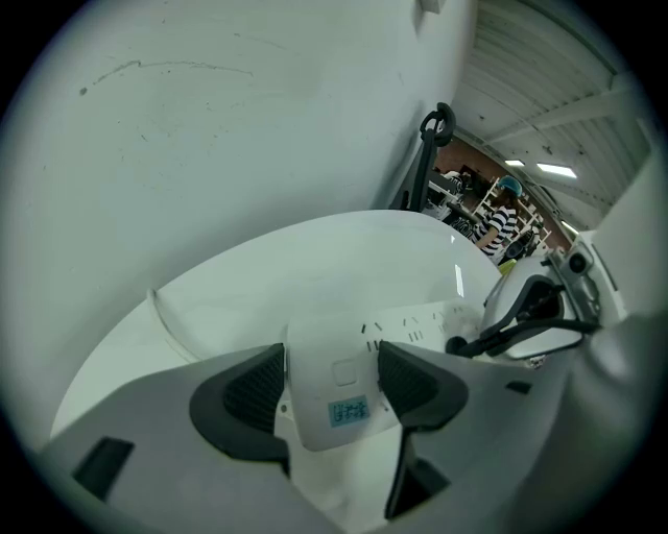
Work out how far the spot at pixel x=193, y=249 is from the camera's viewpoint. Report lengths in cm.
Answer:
14.8 centimeters.
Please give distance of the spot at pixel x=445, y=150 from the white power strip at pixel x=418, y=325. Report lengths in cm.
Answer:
640.6 centimeters.
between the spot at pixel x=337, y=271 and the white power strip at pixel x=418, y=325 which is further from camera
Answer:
The spot at pixel x=337, y=271.
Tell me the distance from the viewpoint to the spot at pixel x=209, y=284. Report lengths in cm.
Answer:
14.1 centimeters.
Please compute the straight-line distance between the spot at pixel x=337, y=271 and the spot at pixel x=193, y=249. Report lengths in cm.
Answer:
18.0 centimeters.
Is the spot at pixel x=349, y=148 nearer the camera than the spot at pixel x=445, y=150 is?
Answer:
Yes.
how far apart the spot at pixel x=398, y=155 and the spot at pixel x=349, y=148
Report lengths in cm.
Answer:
47.4 centimeters.
